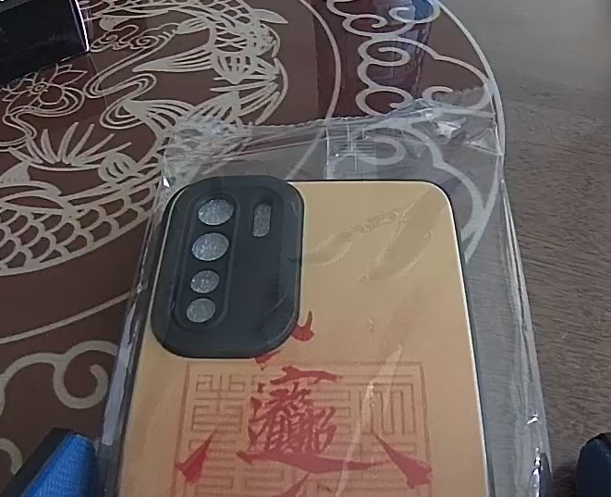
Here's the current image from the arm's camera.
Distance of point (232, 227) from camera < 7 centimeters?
nope

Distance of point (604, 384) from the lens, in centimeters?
12.1

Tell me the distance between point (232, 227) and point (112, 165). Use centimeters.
6.1

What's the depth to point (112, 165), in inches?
6.9

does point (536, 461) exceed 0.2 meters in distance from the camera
nope

